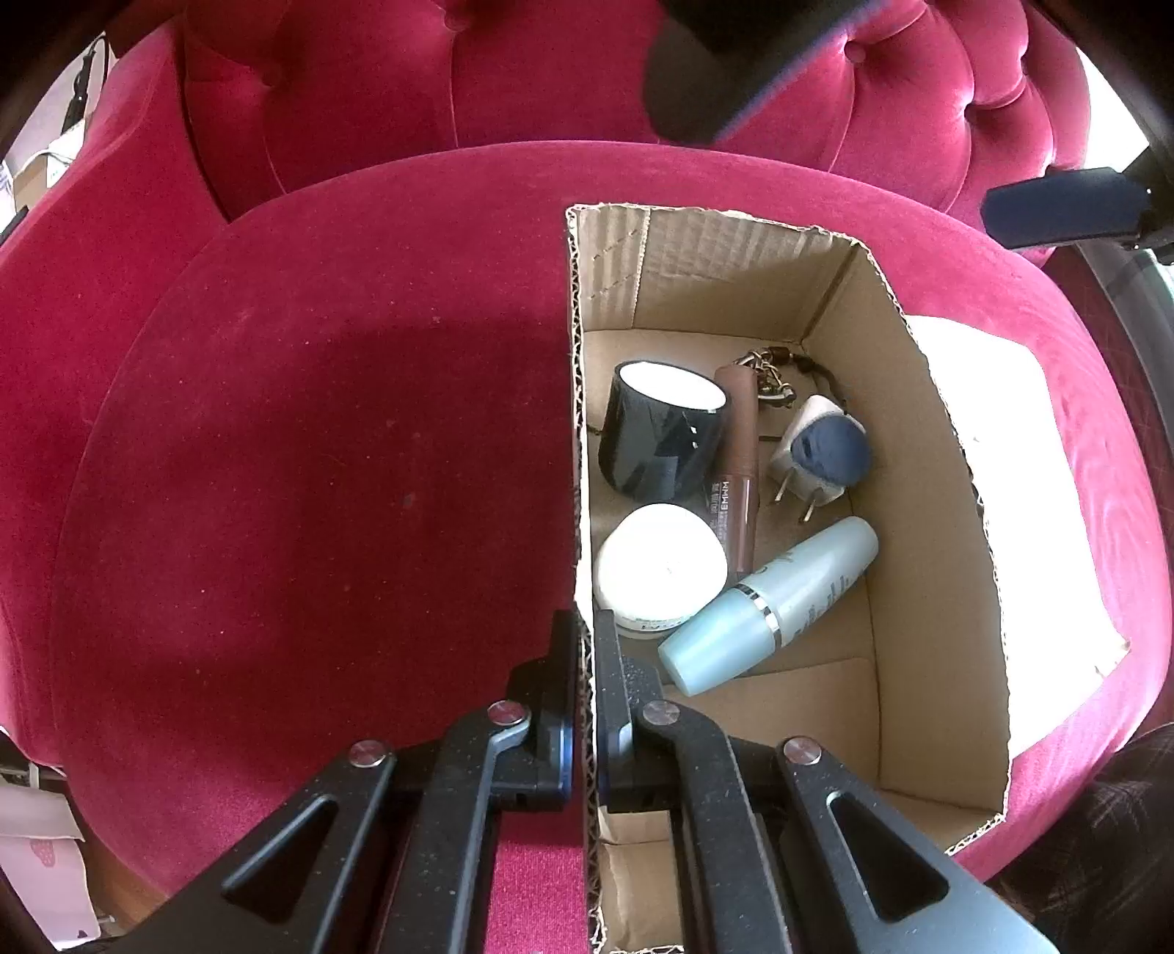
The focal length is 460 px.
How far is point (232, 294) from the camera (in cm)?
21.4
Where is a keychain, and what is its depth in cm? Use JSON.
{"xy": [771, 370], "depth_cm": 16.8}
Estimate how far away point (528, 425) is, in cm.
17.2
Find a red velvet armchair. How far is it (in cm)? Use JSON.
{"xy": [330, 456], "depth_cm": 16.7}
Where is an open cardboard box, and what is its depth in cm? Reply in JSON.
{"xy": [932, 470], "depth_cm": 11.0}
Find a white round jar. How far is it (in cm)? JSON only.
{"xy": [660, 569], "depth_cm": 11.9}
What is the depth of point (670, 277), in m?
0.157
